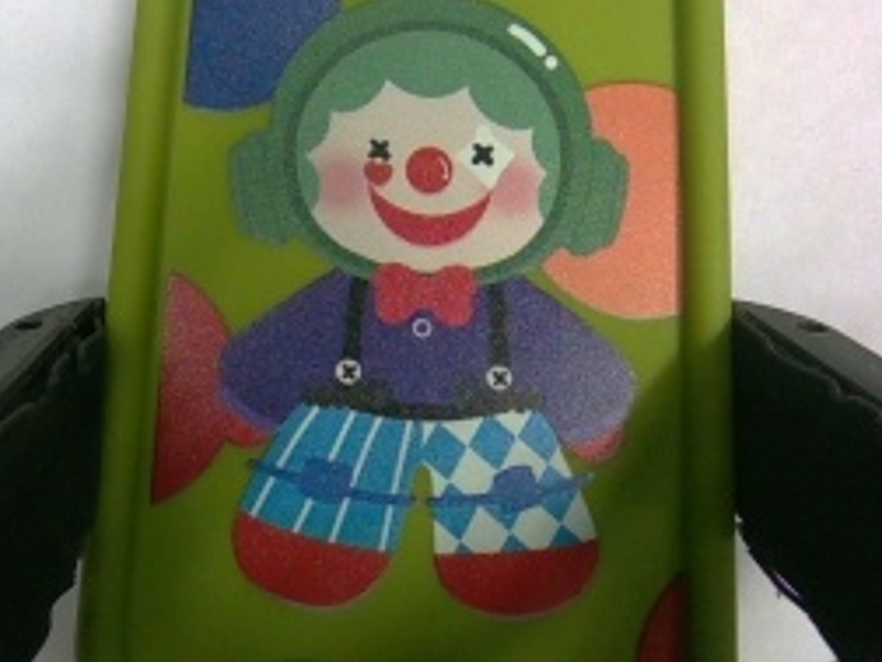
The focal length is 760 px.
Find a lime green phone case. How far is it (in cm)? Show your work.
Position in the image: (411, 548)
Edges: (110, 316), (726, 316)
Span in the image = 726 - 110 = 616 px
Physical span ≈ 6.7 cm
Distance from the camera = focal length · physical span / span in the image = 760 · 6.7 / 616 = 8.3 cm
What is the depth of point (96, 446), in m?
0.082
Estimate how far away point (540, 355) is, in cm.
8.3
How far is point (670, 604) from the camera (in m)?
0.079
